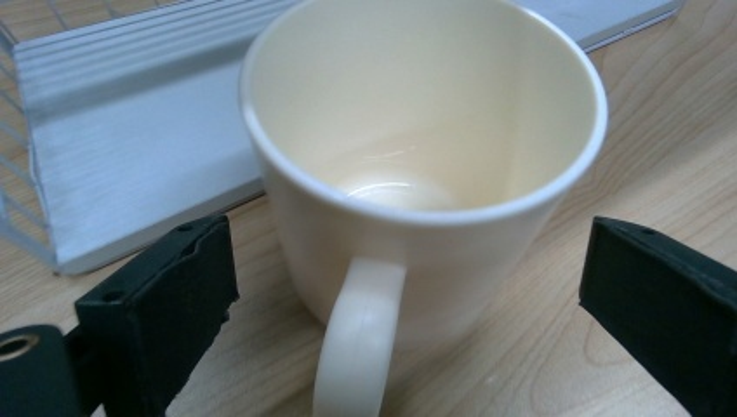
**Question:** How much farther from the viewer is the spot at pixel (252, 209) than the spot at pixel (624, 280)? (Unit: cm) Answer in JSON.
**Answer:** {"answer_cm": 9.3}

**Question:** How far is it from the spot at pixel (56, 112) over to the mug near (418, 164)? (Unit: cm) Answer in JSON.
**Answer:** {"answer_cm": 17.1}

**Question:** Guess how far the mug near (418, 164) is from the lens. (Unit: cm) Answer in JSON.
**Answer:** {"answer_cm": 16.4}

**Question:** Guess how far the spot at pixel (162, 379) is from the lens. (Unit: cm) Answer in JSON.
**Answer:** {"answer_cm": 6.7}

**Question:** Guess how far the spot at pixel (680, 35) is from the lens. (Unit: cm) Answer in JSON.
**Answer:** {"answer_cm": 25.9}

**Question:** How much further from the camera does the spot at pixel (56, 112) appear to be than the spot at pixel (336, 360)? (Unit: cm) Answer in JSON.
**Answer:** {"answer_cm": 10.8}

